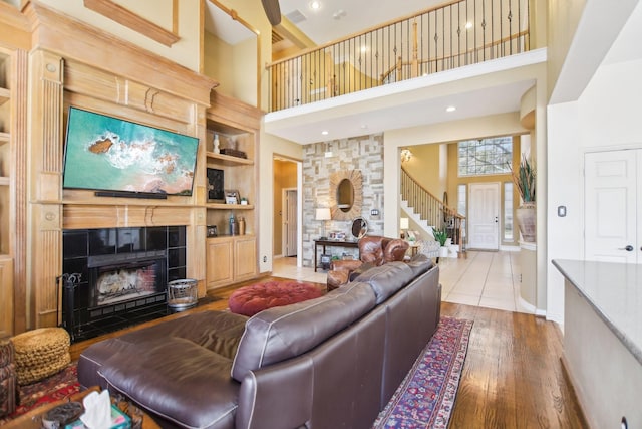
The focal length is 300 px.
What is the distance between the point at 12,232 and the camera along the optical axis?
9.25 feet

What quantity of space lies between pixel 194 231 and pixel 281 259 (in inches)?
156

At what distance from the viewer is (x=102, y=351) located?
1715mm

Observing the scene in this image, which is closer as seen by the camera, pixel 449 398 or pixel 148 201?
pixel 449 398

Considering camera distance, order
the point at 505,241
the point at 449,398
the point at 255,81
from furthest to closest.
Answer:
the point at 505,241 → the point at 255,81 → the point at 449,398

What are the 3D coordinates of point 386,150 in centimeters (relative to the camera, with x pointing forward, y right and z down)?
(585, 128, -125)

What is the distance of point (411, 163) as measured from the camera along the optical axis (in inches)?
386

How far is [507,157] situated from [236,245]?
31.2ft

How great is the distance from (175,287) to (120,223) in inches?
41.4

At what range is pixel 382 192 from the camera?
600 centimetres

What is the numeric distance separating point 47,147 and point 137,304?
2079 mm

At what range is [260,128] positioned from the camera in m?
5.73

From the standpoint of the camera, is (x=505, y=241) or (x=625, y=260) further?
(x=505, y=241)

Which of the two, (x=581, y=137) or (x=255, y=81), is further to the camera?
(x=255, y=81)

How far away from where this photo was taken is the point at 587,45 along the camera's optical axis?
2236 millimetres

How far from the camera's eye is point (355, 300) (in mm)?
1579

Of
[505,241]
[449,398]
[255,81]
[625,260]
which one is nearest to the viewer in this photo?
[449,398]

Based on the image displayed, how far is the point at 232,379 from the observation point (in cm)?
124

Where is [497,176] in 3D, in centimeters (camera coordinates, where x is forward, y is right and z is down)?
(999, 586, -127)

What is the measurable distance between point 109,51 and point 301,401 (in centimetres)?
409

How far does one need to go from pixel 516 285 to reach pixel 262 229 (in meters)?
4.54

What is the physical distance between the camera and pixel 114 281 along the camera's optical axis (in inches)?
149

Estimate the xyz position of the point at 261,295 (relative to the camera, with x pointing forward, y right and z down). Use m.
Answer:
(3.01, -0.60, 0.81)
